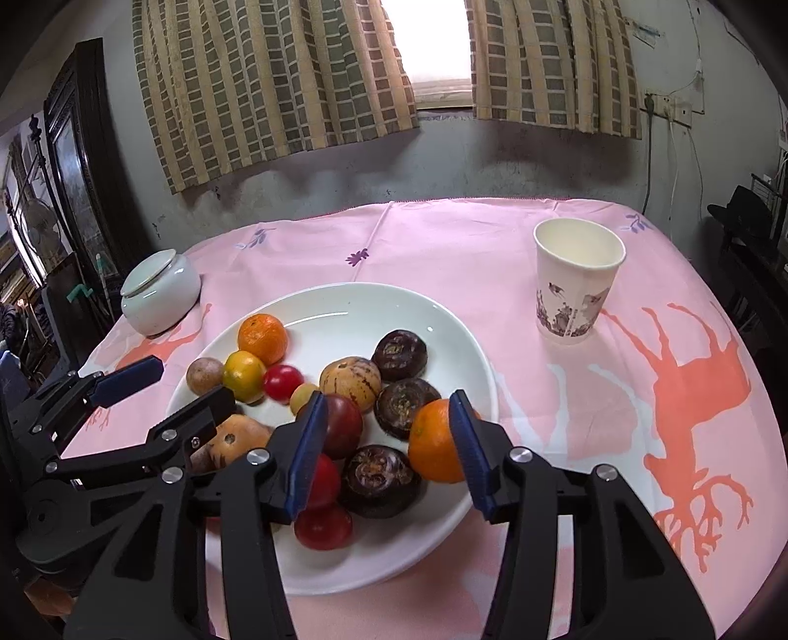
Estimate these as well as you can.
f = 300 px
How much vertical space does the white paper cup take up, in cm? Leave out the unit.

7.8

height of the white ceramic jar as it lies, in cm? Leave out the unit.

7.7

